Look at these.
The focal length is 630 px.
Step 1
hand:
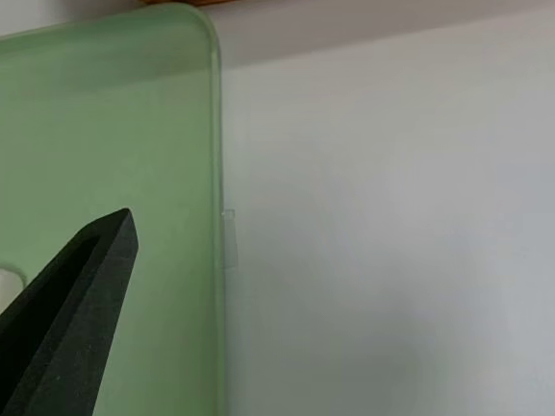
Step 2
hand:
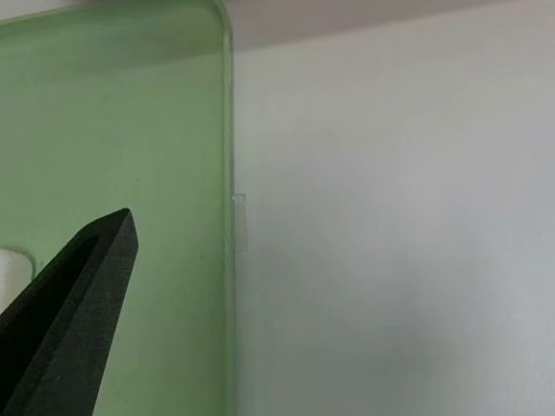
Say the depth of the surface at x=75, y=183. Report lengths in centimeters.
35 centimeters
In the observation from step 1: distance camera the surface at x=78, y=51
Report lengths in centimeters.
39 centimeters
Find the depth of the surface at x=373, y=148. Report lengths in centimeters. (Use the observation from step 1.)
32 centimeters
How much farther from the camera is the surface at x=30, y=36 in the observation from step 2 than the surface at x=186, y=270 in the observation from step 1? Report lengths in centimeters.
8 centimeters
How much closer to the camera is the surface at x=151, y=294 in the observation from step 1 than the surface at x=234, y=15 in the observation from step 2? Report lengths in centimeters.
5 centimeters
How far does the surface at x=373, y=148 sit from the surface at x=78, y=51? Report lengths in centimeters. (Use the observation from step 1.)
19 centimeters
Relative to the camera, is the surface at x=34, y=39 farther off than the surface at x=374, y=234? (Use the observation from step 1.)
yep
